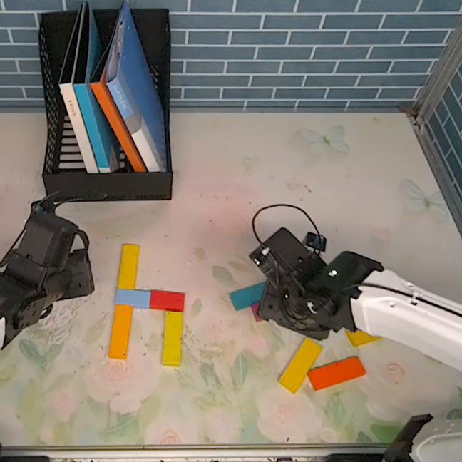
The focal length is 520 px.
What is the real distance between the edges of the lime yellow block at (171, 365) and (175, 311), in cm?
9.0
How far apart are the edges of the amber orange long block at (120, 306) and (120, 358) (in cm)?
8.6
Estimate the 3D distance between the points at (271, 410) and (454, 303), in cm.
40.6
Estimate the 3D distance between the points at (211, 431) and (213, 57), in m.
0.730
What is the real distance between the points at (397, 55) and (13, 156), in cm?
87.7
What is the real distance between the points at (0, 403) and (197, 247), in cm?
43.0
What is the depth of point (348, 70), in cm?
118.4
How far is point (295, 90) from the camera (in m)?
1.234
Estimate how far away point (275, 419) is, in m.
0.817
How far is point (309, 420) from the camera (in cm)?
81.8
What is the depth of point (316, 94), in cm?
124.8
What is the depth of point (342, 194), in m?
1.110
